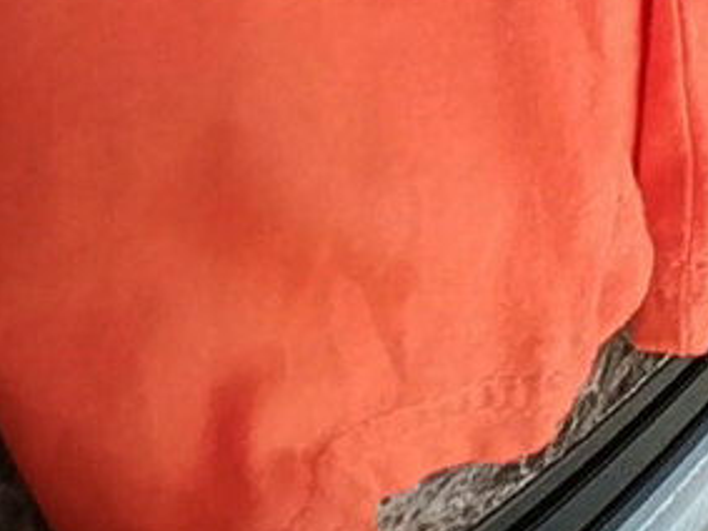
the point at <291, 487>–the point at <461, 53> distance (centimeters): 5
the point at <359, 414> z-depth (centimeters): 11
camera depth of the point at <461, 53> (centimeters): 10
